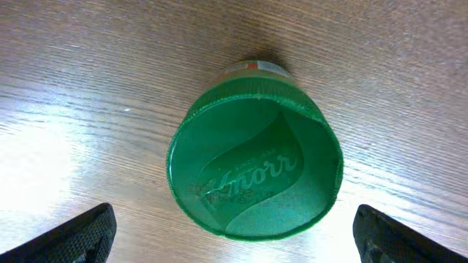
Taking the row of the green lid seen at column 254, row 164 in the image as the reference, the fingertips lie below it.
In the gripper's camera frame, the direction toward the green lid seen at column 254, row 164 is up.
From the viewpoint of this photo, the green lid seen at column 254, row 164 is 0.088 metres away.
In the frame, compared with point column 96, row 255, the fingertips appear higher.
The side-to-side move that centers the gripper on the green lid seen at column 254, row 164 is 0.009 metres to the right.
